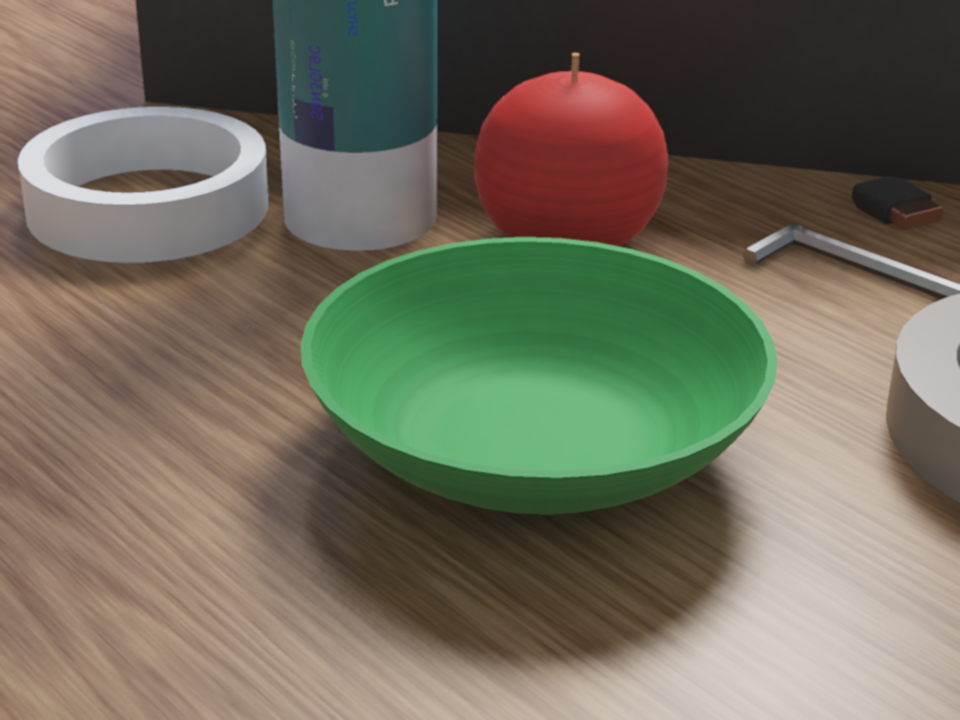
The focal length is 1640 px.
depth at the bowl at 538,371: 53.9 centimetres.
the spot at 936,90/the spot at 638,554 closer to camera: The spot at 638,554.
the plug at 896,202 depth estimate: 64.4 centimetres.
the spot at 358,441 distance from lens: 45.5 centimetres.
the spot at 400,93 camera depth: 59.6 centimetres.
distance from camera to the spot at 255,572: 45.2 centimetres.
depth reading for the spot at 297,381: 53.9 centimetres.
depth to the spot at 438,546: 46.3 centimetres.
